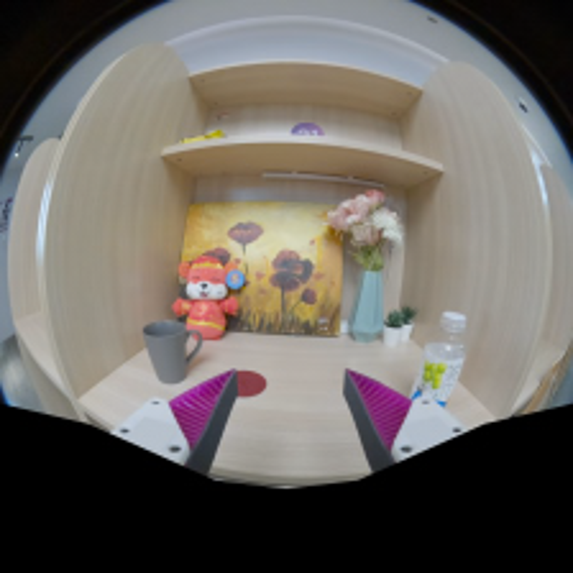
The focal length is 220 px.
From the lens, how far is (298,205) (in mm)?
659

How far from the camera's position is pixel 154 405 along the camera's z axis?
0.089 m

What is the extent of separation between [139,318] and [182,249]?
286 mm

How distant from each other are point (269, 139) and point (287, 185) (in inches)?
10.15

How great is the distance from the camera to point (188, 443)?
0.068 metres

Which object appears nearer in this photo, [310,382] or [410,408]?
[410,408]

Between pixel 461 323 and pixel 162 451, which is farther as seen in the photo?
pixel 461 323

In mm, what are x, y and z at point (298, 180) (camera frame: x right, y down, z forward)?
(36, -347, 680)

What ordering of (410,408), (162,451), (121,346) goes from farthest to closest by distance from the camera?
(121,346) → (410,408) → (162,451)

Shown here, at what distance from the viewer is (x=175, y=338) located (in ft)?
1.097

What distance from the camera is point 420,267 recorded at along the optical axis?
0.587 meters

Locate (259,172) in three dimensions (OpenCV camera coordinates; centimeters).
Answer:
(-9.0, -37.2, 66.7)

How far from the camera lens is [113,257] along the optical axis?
0.351 m

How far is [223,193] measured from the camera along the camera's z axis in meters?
0.693

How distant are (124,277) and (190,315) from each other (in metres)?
0.216

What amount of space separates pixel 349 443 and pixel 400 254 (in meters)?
0.643

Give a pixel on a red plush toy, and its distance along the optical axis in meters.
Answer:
(205, 292), 0.543 meters

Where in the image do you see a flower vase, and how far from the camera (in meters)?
(367,298), 0.576 meters

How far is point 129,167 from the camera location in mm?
336
